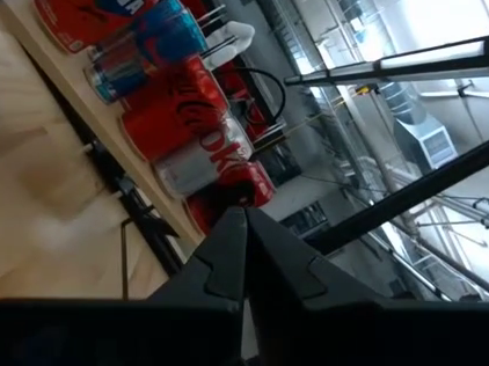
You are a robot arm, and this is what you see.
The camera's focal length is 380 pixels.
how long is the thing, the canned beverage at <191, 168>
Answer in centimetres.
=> 12 cm.
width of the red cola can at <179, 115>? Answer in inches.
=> 5 in.
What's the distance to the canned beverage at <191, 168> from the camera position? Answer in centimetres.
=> 47 cm.
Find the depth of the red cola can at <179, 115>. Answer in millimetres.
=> 432 mm.
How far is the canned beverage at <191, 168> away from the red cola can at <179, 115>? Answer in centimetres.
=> 7 cm.
